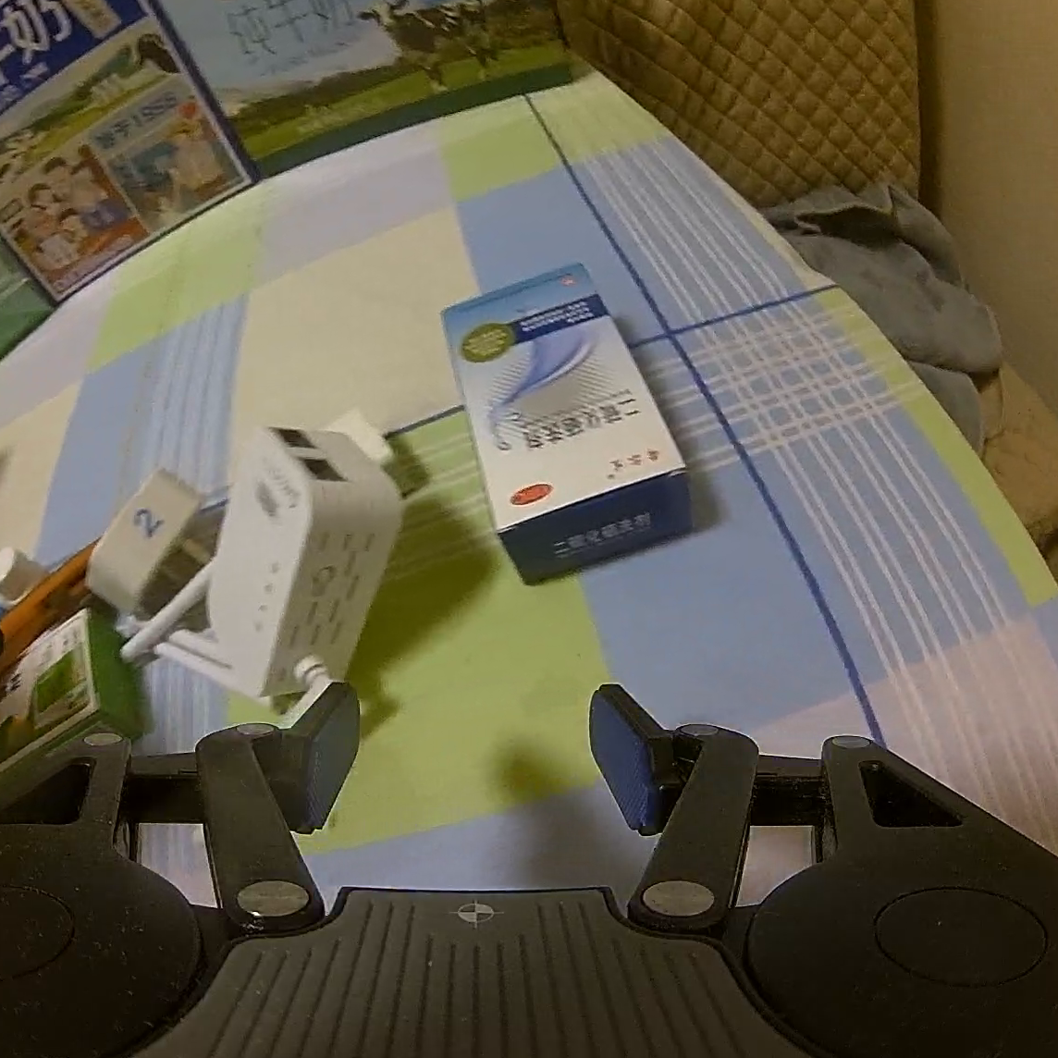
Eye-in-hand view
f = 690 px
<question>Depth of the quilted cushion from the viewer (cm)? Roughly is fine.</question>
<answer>50 centimetres</answer>
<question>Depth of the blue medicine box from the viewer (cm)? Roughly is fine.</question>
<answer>23 centimetres</answer>
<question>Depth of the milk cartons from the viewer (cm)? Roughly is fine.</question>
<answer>41 centimetres</answer>
